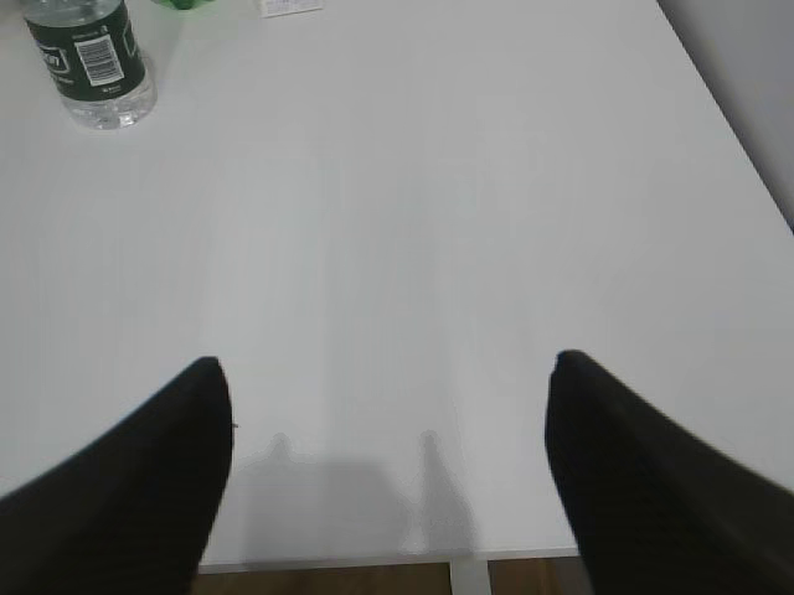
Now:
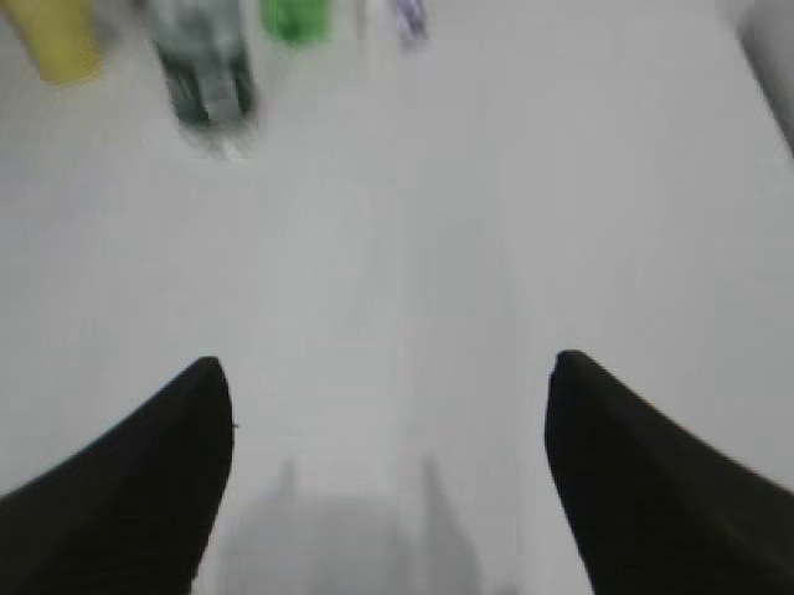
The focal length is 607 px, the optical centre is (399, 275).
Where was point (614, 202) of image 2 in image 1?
[516, 81]
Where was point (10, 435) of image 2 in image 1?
out of view
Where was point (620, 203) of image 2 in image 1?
[522, 82]
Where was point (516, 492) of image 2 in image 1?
[445, 373]
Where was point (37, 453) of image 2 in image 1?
out of view
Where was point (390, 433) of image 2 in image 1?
[313, 338]
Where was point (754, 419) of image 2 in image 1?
[666, 269]
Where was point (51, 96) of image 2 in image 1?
out of view
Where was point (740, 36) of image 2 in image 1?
out of view
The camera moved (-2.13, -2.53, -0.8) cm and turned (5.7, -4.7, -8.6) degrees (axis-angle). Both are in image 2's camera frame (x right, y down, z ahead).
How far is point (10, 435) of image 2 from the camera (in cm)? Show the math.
In image 1: out of view, so can't triangulate
Depth ~ 32.6 cm
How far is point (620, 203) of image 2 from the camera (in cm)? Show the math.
In image 1: (522, 82)
Lens distortion: small
With the camera's turn undone = (522, 82) rotated by (-5.7, 4.7, 8.6) degrees = (594, 167)
Disparity in y = 167 - 203 = -36 px
Pixels from centre = 167 - 275 = -108 px
Depth = (focal length * move down - pixels from centre * move ahead) / disparity = (607 * (-2.53) - (-108) * (-0.8)) / (-36) = (-1535.71 - 86.4) / (-36) = -1622.11 / (-36) = 45.1 cm
